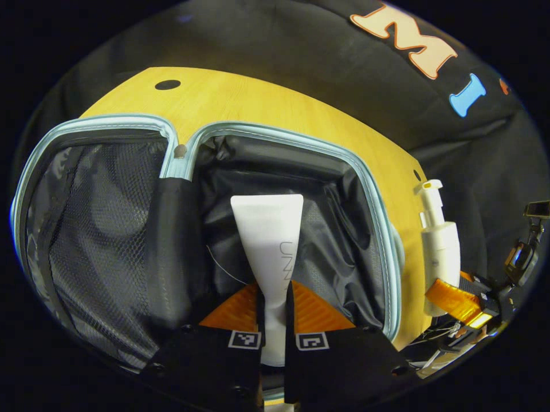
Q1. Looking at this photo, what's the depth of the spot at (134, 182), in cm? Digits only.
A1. 13

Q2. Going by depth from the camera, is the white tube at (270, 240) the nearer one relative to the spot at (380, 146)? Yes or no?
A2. yes

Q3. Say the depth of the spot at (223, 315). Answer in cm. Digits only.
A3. 8

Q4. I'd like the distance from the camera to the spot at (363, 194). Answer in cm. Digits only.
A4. 22

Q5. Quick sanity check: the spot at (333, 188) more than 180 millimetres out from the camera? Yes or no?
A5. yes

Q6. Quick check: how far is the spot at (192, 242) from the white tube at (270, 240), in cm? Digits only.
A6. 6

